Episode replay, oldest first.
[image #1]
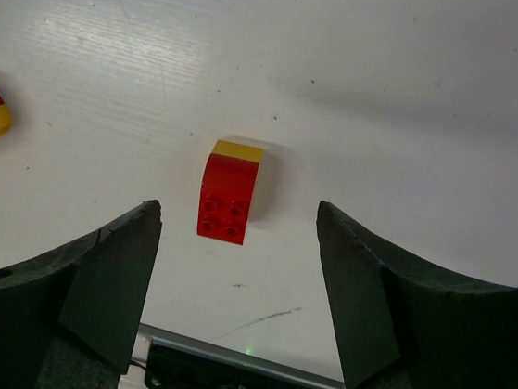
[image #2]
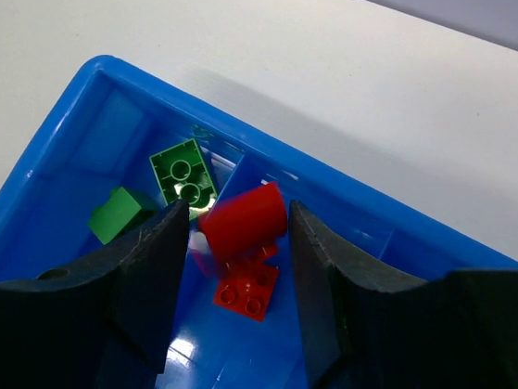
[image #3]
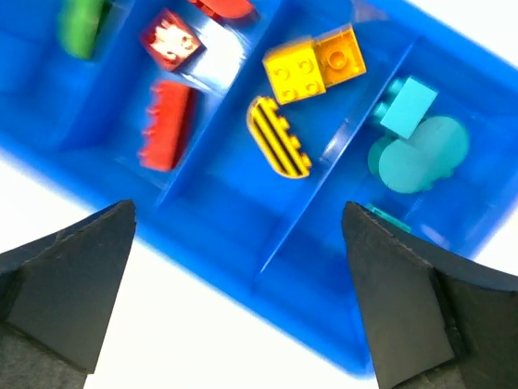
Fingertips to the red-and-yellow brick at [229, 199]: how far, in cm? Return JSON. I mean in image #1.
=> {"estimate_cm": 7.5}
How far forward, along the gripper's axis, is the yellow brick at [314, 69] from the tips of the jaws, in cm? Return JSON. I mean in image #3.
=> {"estimate_cm": 11.7}
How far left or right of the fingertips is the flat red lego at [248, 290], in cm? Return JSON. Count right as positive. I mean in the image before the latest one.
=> {"right_cm": 0.4}
